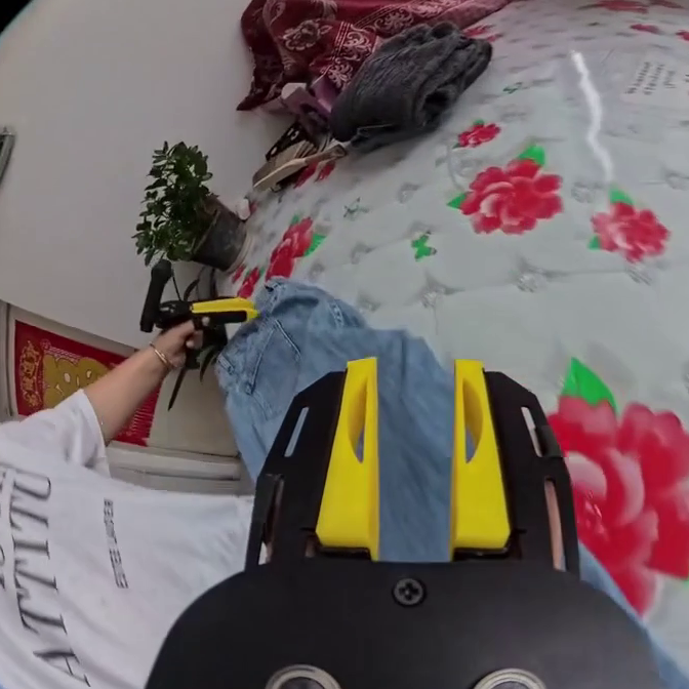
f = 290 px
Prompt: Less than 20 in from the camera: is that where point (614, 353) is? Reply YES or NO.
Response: YES.

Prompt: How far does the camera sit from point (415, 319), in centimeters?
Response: Measured from the camera, point (415, 319) is 36.5 cm away.

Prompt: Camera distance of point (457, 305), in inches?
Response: Measured from the camera, point (457, 305) is 12.8 in away.

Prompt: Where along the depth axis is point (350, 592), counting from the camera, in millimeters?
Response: Along the camera's viewing axis, point (350, 592) is 41 mm out.

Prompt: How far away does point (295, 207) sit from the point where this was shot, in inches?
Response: Looking through the camera, point (295, 207) is about 33.1 in away.

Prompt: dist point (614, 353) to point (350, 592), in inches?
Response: Point (614, 353) and point (350, 592) are 11.0 in apart.

